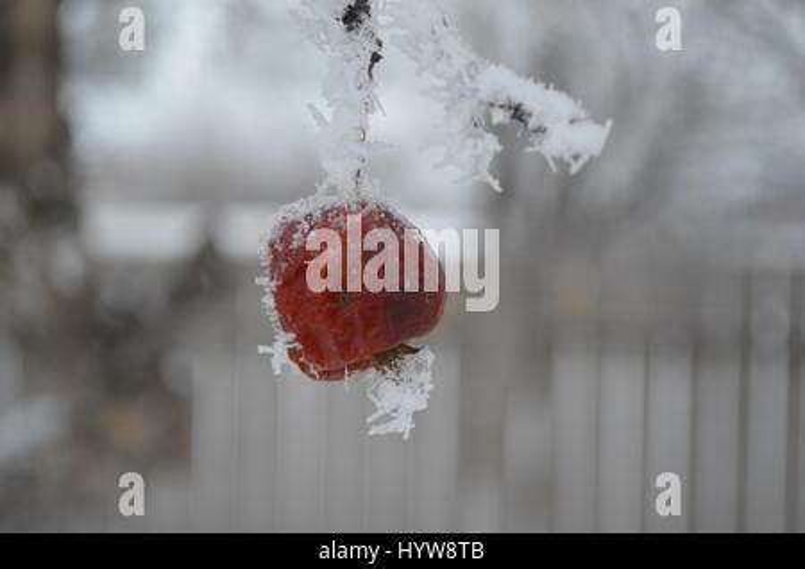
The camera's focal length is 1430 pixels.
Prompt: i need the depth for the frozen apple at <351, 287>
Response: 23.5 centimetres

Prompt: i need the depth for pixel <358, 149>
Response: 22.9 centimetres

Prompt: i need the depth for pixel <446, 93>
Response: 22.5 centimetres

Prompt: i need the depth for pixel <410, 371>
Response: 24.7 centimetres

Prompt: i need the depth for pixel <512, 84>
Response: 22.3 centimetres

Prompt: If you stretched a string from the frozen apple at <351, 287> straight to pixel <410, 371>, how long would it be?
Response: 2.2 centimetres

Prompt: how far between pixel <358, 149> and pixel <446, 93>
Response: 1.7 centimetres

